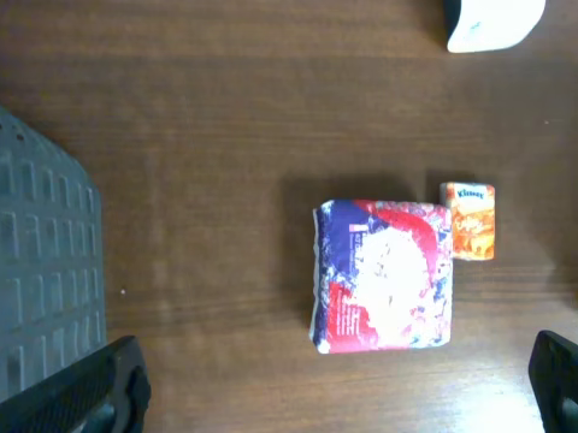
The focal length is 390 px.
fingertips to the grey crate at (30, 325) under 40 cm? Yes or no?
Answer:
yes
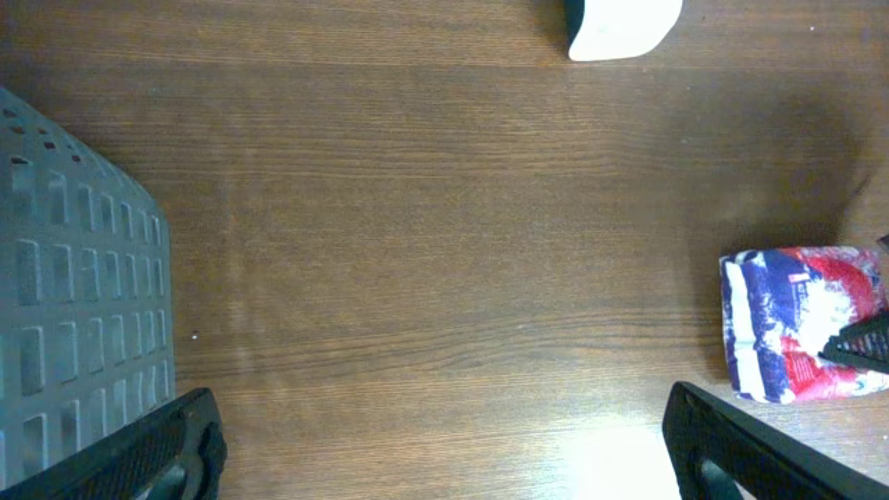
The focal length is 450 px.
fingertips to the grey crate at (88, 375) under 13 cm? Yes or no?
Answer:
no
